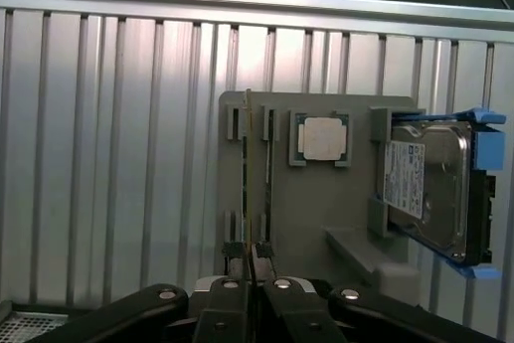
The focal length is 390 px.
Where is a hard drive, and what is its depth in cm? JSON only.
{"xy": [436, 197], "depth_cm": 29.8}
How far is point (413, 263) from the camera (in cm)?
42.8
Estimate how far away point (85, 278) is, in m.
0.421
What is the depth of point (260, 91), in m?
0.413
